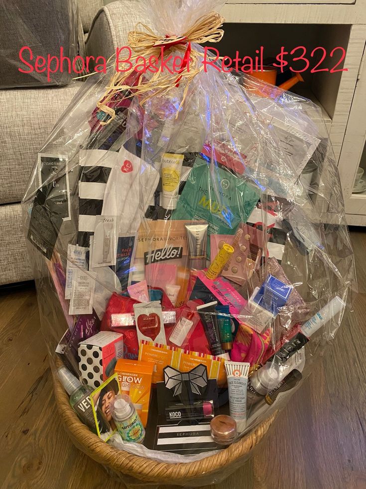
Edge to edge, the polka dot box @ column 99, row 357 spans eight centimetres.
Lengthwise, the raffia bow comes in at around twenty-nine centimetres.
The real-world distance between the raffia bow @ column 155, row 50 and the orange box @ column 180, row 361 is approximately fifty-nine centimetres.
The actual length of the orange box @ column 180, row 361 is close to sixteen centimetres.
